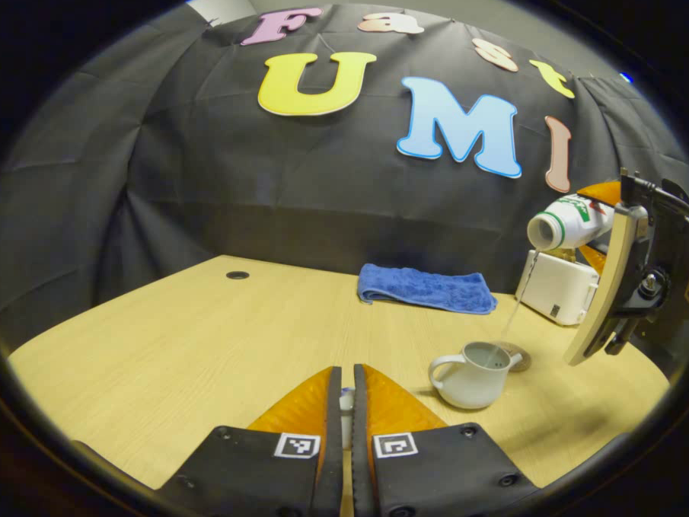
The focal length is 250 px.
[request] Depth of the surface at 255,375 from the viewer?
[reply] About 231 mm.
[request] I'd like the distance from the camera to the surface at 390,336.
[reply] About 360 mm.
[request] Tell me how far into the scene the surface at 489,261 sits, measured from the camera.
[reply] About 617 mm.
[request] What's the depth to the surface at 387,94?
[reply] About 546 mm.
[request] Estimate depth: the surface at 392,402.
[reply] About 94 mm.
